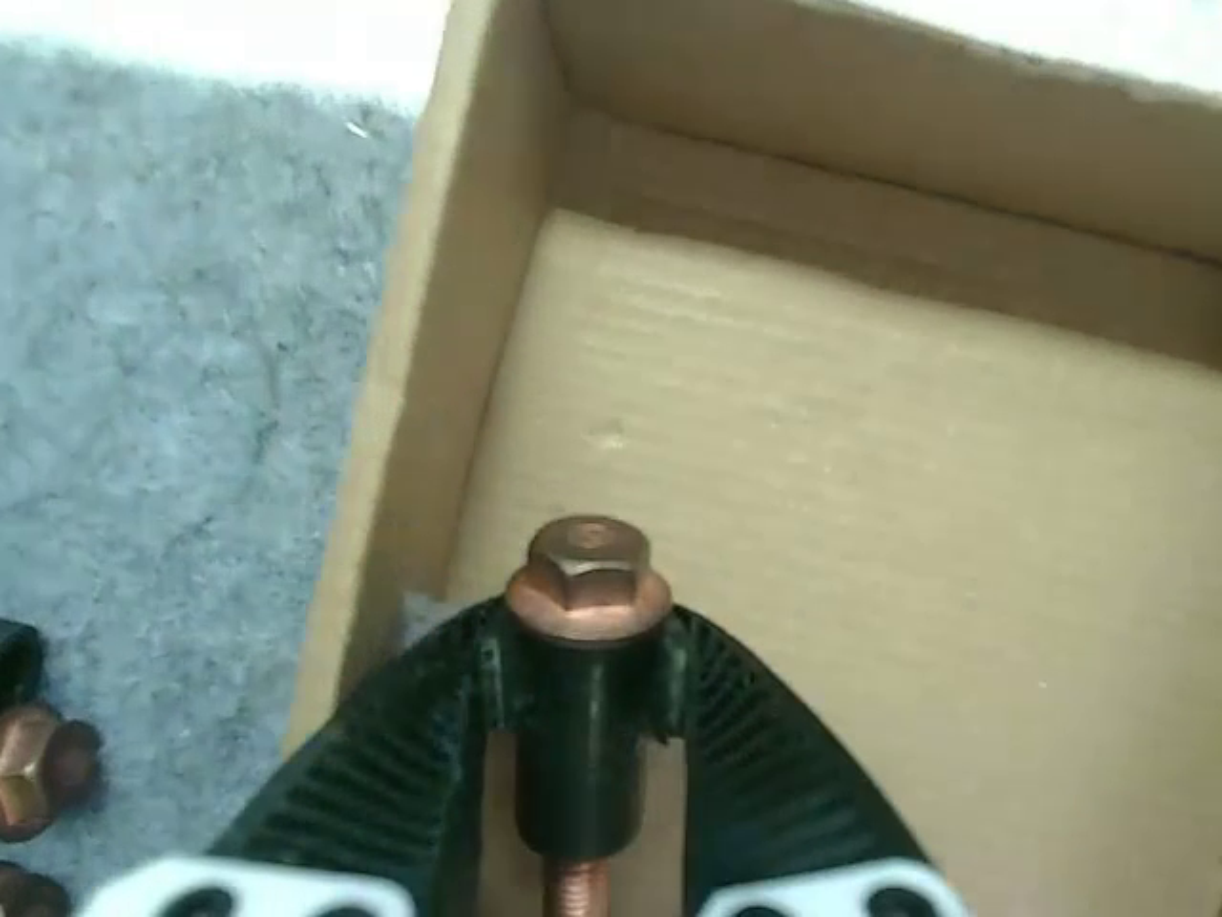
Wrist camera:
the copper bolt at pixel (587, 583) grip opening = 1.9 cm
